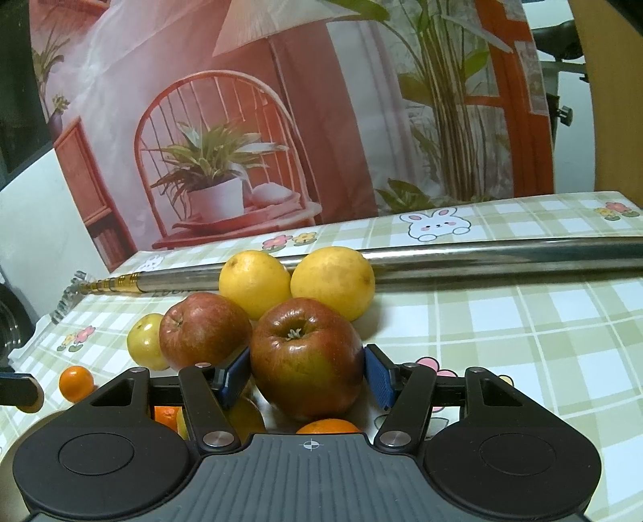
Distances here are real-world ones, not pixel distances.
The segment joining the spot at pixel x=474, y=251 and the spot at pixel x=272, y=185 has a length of 47.9 cm.
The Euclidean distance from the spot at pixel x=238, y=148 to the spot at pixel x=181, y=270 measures 34.3 cm.
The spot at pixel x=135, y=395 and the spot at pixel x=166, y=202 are 71.1 cm apart.
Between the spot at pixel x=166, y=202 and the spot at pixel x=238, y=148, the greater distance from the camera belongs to the spot at pixel x=166, y=202.
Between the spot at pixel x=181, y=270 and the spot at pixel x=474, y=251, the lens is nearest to the spot at pixel x=474, y=251.
